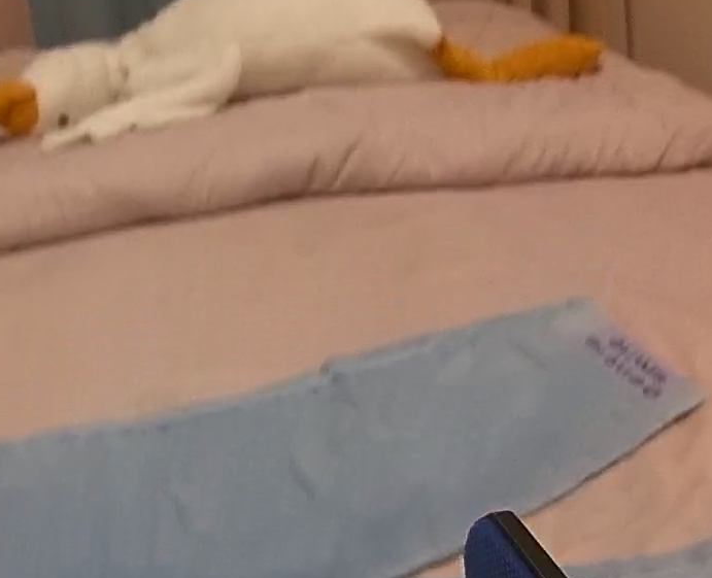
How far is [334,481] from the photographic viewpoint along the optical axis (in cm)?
34.3

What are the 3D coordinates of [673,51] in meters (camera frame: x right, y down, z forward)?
(0.830, -0.592, 1.389)

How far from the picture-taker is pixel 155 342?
0.47m

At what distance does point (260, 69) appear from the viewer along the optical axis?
784 millimetres

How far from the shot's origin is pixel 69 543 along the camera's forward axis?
0.29 metres

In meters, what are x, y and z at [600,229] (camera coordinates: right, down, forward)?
(0.248, -0.061, 0.607)

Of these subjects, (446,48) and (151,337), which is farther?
(446,48)

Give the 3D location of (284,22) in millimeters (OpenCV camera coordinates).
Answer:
(-79, -351, 785)

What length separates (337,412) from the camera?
398 mm

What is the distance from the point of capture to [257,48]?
776mm

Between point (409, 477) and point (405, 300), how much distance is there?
0.19 meters

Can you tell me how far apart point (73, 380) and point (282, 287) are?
0.19m

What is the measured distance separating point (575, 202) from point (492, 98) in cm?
19.1

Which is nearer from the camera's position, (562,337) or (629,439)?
(629,439)

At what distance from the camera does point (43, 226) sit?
618 mm

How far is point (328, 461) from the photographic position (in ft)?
1.18

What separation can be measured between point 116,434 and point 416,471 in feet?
0.63

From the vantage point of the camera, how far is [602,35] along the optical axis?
1.52 meters

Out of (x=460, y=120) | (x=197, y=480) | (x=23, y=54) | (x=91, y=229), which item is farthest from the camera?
(x=23, y=54)

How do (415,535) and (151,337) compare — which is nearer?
(415,535)

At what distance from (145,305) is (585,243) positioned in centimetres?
40.8

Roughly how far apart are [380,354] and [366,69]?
1.656 feet

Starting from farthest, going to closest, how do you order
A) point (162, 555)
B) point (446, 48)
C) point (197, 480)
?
point (446, 48) > point (197, 480) > point (162, 555)
